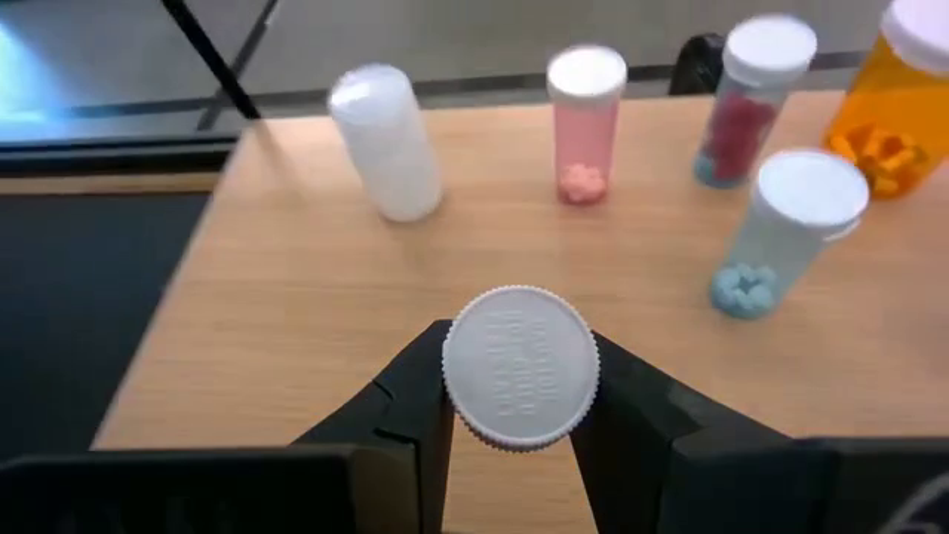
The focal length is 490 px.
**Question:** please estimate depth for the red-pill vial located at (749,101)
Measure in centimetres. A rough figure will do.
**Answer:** 17 cm

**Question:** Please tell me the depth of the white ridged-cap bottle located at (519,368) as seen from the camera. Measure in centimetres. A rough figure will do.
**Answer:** 6 cm

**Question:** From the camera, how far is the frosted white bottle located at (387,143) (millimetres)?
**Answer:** 183 mm

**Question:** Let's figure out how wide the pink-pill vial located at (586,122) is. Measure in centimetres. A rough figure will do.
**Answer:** 2 cm

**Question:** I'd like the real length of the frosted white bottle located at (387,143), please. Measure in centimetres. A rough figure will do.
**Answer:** 7 cm

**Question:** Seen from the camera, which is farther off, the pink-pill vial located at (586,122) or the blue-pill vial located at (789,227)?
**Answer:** the pink-pill vial

